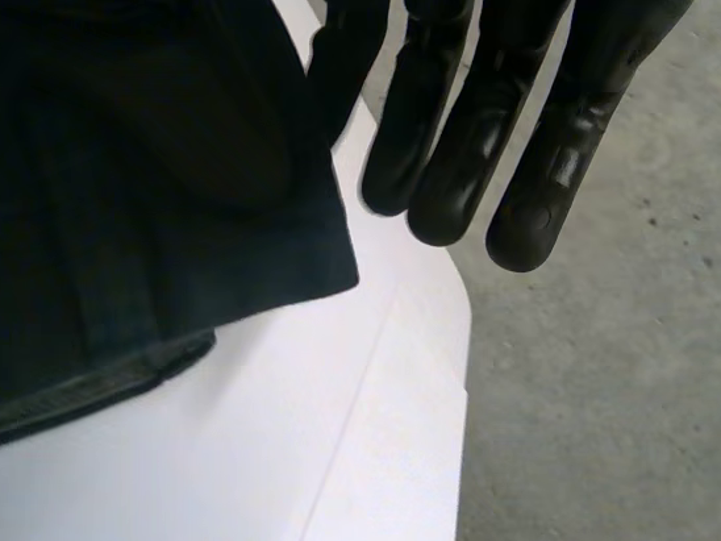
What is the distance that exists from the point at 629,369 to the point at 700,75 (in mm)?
334

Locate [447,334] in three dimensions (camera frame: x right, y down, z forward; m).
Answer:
(0.080, 0.059, 0.476)

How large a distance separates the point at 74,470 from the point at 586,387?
61.9cm

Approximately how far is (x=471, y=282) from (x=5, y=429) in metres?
0.53

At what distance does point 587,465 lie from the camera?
0.70 metres

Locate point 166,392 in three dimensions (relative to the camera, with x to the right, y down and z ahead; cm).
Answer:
(-6.9, 4.4, 18.6)

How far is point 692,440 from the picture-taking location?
0.64m

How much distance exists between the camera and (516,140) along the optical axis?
52.9 cm

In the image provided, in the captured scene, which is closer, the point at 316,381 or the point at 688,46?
the point at 316,381

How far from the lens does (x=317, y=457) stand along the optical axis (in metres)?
0.24

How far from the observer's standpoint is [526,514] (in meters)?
0.77

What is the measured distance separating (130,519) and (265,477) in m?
0.06

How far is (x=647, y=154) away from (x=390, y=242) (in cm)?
28.1

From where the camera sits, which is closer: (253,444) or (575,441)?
(253,444)

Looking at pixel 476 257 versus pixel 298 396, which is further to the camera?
pixel 476 257

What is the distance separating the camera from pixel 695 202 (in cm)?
51.5

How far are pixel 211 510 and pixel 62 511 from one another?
5.3 cm

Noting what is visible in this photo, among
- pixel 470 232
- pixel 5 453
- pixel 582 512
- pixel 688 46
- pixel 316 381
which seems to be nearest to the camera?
pixel 5 453

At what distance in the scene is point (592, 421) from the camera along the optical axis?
0.66 m

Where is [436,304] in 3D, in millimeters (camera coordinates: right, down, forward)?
(70, 31, 483)

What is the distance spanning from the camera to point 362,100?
546 mm

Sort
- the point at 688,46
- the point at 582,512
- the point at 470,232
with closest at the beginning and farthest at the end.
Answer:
the point at 688,46 < the point at 470,232 < the point at 582,512

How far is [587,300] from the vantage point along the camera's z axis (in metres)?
0.59
